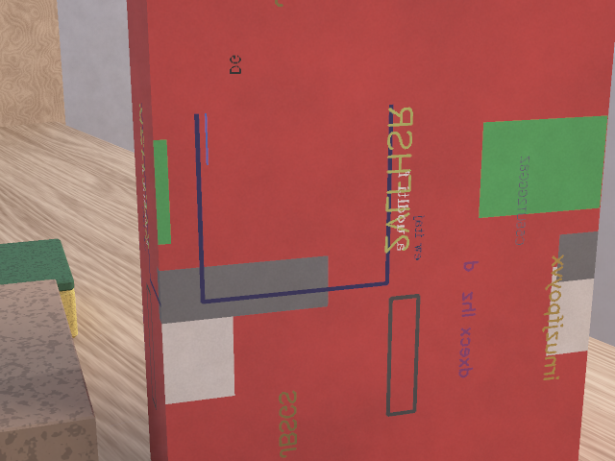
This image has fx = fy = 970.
(1) I'm checking: point (3, 245) further than 900mm from the camera?
(A) No
(B) Yes
Solution: A
(2) closer to camera: point (141, 388) or point (555, 254)?
(A) point (555, 254)
(B) point (141, 388)
Solution: A
(3) Depth-wise, point (252, 157) or point (592, 348): which comes first?
(A) point (592, 348)
(B) point (252, 157)
Solution: B
(4) In this picture, how far from the camera is point (495, 129)?
(A) 356mm
(B) 713mm
Solution: A
